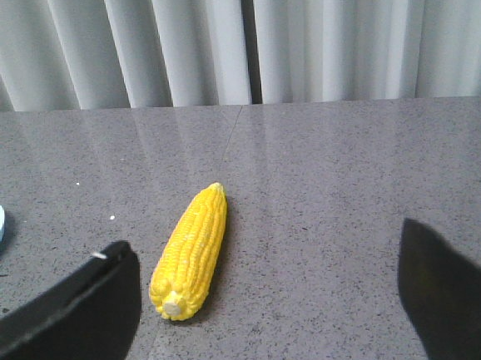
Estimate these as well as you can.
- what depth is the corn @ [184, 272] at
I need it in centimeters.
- ~34.3 centimeters
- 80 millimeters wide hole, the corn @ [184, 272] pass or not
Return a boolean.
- true
